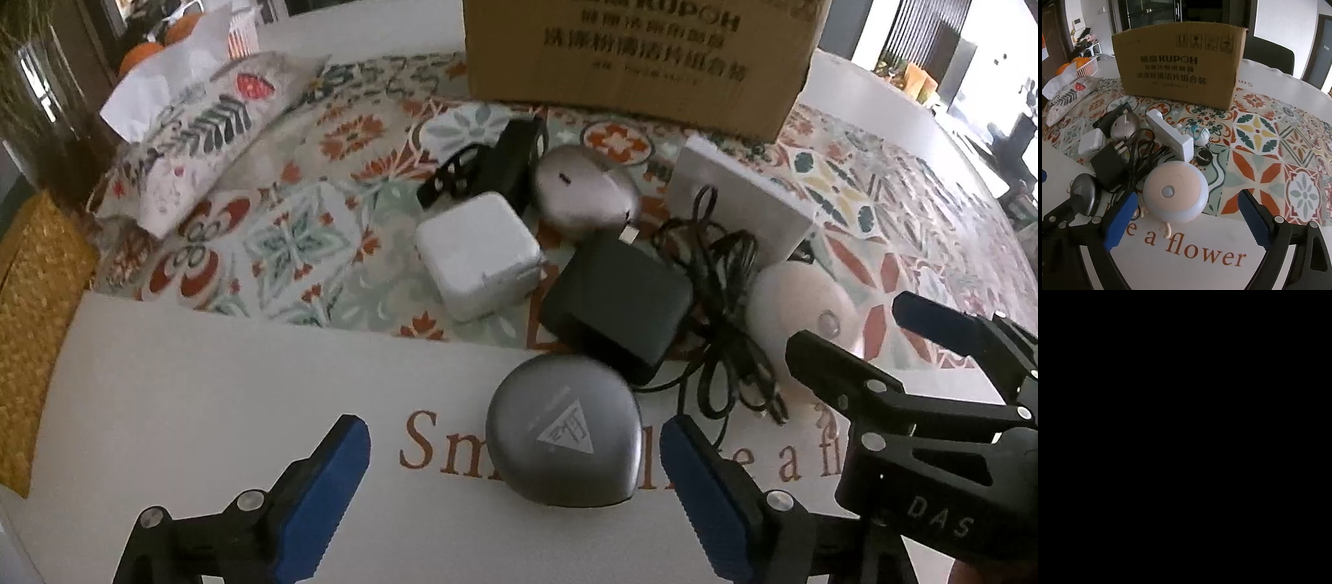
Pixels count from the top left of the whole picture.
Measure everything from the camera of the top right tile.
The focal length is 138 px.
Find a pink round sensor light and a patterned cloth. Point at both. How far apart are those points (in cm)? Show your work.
Pink round sensor light: pixel (1175, 191), depth ≈ 12.9 cm
Patterned cloth: pixel (1274, 138), depth ≈ 20.5 cm
Difference across the image ≈ 17.6 cm
Depth difference = 20.5 − 12.9 = 7.6 cm
Distance = √(difference across the image² + depth difference²) = √(17.6² + 7.6²) = 19.2 cm
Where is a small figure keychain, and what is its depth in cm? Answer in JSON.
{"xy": [1200, 133], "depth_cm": 17.8}
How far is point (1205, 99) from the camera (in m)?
0.228
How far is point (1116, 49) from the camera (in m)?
0.176
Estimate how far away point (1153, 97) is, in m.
0.271
